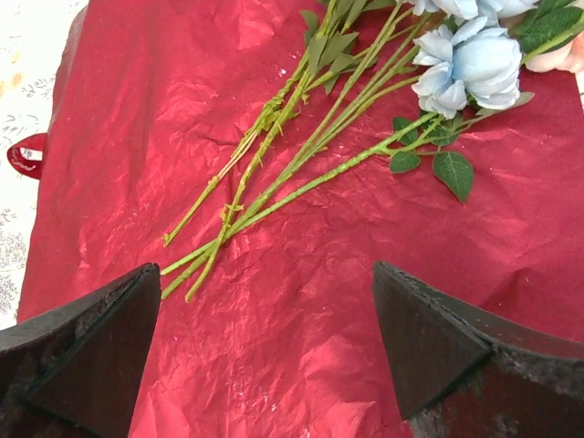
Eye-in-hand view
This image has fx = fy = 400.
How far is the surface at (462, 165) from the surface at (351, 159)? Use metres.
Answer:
0.08 meters
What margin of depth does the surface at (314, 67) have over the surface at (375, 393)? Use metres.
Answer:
0.05 meters
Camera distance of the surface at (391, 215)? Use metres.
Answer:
0.31 meters
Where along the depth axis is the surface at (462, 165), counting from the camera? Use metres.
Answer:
0.30 meters
